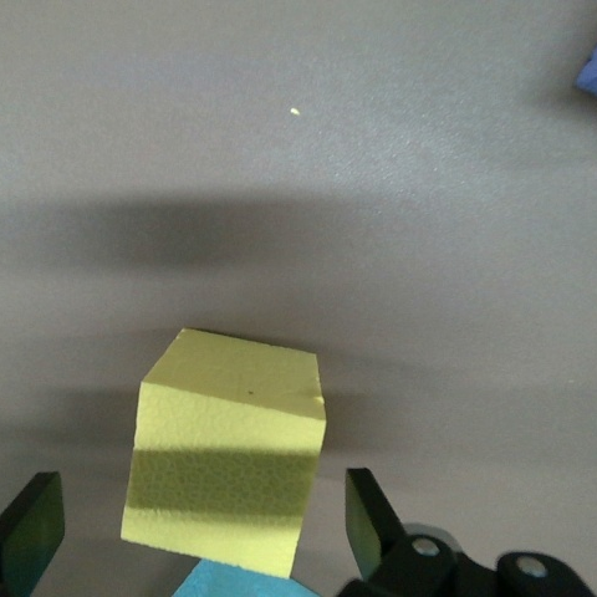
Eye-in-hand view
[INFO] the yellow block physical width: 5.9 cm
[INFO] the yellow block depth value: 15.4 cm
